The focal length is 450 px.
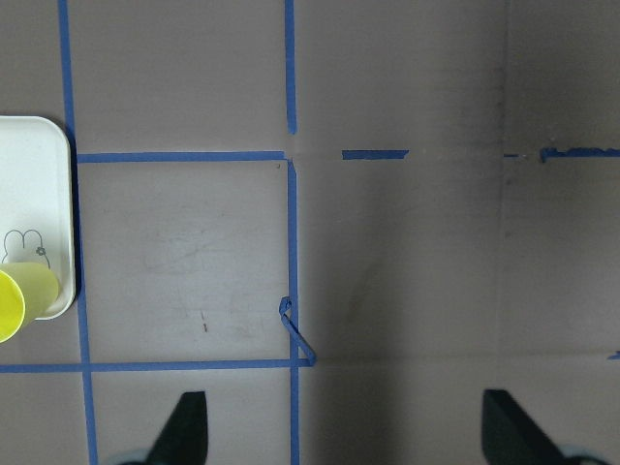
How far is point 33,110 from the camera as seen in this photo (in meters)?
0.48

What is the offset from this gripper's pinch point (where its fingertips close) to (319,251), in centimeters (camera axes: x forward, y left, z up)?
(34.9, 0.6, 3.6)

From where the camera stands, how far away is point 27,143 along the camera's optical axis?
484mm

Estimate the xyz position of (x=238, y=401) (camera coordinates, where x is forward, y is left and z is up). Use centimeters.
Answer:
(52.6, 8.9, -19.9)

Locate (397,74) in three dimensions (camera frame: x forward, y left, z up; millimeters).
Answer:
(489, -91, 172)

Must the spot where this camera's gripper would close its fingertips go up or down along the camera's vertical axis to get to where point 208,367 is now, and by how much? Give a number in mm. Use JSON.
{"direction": "down", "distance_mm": 99}

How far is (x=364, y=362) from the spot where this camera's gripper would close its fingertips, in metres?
0.38

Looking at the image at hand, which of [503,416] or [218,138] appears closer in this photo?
[503,416]

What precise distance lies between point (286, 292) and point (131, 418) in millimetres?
236

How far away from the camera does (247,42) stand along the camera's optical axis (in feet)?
1.58

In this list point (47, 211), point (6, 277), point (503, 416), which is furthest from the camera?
point (47, 211)

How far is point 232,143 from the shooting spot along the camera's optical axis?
493mm

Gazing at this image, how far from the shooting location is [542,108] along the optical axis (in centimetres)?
49.8

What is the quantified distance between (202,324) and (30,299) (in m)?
0.17

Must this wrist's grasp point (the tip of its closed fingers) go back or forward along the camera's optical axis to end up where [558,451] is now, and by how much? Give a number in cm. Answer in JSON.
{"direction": "back", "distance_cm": 4.8}

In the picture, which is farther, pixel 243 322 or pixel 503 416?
pixel 243 322

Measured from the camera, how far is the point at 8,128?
1.581ft

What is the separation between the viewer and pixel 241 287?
0.51 metres

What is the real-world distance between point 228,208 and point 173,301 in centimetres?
12.4

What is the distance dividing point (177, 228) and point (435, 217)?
0.953 ft

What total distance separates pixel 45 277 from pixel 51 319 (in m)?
0.06

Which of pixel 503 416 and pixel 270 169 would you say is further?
pixel 270 169

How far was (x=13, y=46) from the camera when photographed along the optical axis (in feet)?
1.56

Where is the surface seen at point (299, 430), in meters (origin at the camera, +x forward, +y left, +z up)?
(0.533, 0.017, -0.236)

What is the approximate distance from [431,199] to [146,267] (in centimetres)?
33.1

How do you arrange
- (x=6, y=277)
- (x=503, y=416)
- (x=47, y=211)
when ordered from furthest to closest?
(x=47, y=211) → (x=6, y=277) → (x=503, y=416)

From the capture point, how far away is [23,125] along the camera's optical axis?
18.97 inches
